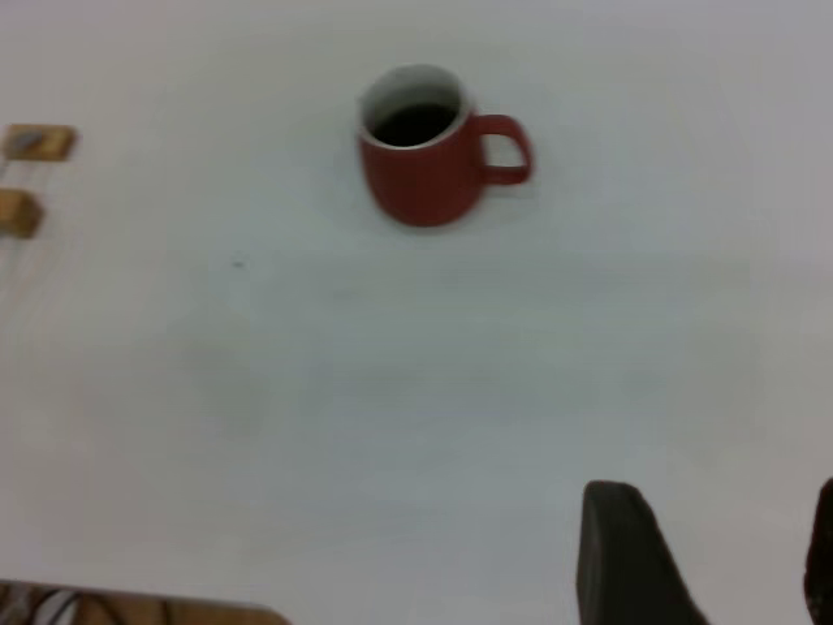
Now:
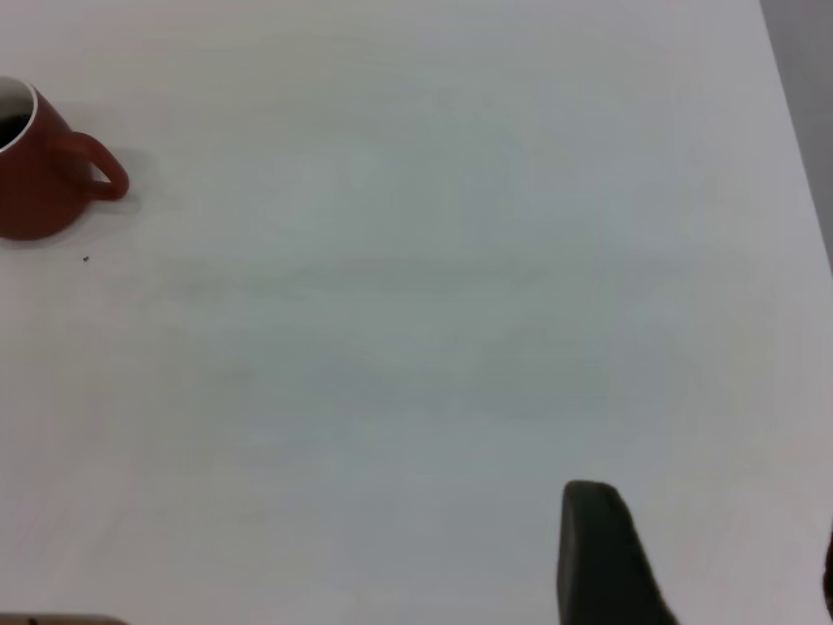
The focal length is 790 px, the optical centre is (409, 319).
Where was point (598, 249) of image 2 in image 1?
[753, 271]
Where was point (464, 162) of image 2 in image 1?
[609, 180]
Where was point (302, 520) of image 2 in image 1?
[447, 534]
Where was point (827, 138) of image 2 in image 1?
out of view
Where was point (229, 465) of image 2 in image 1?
[376, 475]
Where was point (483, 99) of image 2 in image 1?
[630, 116]
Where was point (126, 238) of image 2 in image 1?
[281, 254]
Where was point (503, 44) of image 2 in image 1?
[651, 60]
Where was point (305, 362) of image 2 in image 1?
[449, 378]
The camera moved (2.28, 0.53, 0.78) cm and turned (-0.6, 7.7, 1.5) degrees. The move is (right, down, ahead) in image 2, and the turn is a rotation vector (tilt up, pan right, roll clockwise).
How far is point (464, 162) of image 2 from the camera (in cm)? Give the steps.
In image 1: (609, 180)
Lens distortion: small
Corrected for the turn = (609, 180) rotated by (0.6, -7.7, -1.5) degrees = (496, 171)
Parallax in x = 496 - 464 = 32 px
Pixels from centre = 496 - 409 = 87 px
Depth = (focal length * move right - pixels from centre * move ahead) / parallax = (790 * 2.28 - 87 * 0.78) / 32 = (1801.2 - 67.86) / 32 = 1733.34 / 32 = 54.2 cm
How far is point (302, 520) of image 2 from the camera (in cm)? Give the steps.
In image 1: (447, 534)
Lens distortion: small
Corrected for the turn = (447, 534) rotated by (0.6, -7.7, -1.5) degrees = (346, 526)
Parallax in x = 346 - 302 = 44 px
Pixels from centre = 346 - 409 = -63 px
Depth = (focal length * move right - pixels from centre * move ahead) / parallax = (790 * 2.28 - (-63) * 0.78) / 44 = (1801.2 - (-49.14)) / 44 = 1850.34 / 44 = 42.1 cm
